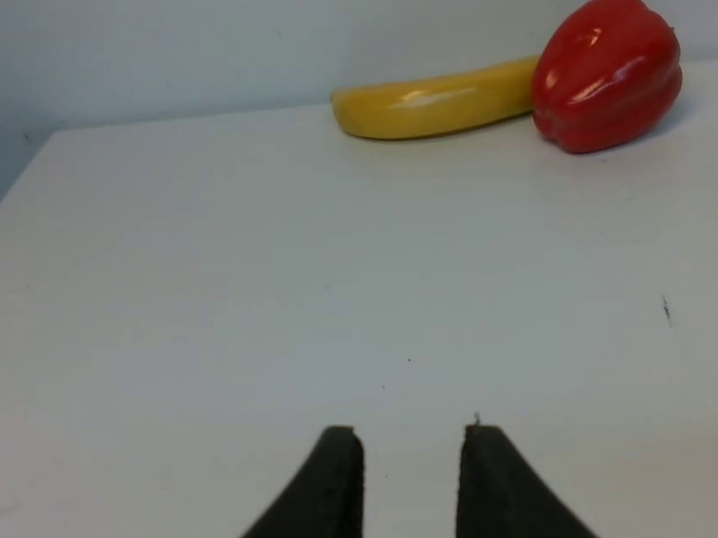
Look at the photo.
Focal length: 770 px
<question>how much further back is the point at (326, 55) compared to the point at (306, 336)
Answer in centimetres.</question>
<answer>In this image, the point at (326, 55) is behind the point at (306, 336) by roughly 18.8 cm.</answer>
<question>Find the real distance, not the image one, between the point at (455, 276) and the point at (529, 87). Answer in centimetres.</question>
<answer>The 3D distance between the point at (455, 276) and the point at (529, 87) comes to 17.1 cm.</answer>
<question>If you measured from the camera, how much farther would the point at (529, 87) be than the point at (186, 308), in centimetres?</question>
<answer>Taking the point at (186, 308) as the reference, the point at (529, 87) is farther away by 9.4 cm.</answer>
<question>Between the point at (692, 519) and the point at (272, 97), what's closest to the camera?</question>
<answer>Between the point at (692, 519) and the point at (272, 97), the lens is nearest to the point at (692, 519).</answer>
